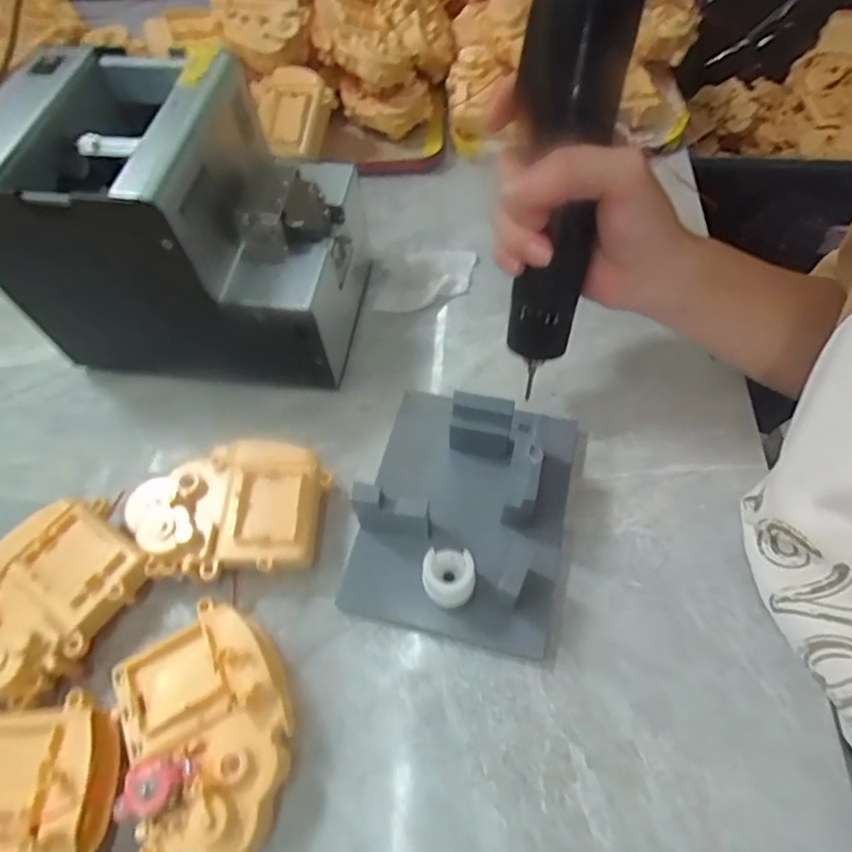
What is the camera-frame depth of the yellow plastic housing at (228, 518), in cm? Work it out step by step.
Edges: (123, 513), (331, 484)
Actual span across the view ≈ 11.7 cm
Span in pixels = √((331 - 123)² + (513 - 484)²) = 210 px
Focal length ≈ 560 px
Distance = focal length × actual span / span in pixels = 560 × 11.7 / 210 = 31.2 cm
